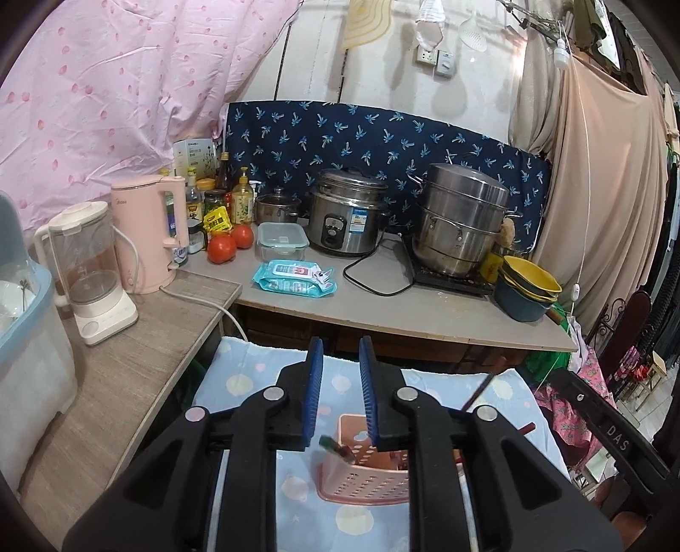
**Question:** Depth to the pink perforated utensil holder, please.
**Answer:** 20.2 centimetres

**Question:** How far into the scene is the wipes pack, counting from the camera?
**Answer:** 61.8 centimetres

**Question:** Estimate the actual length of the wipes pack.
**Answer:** 20.0 centimetres

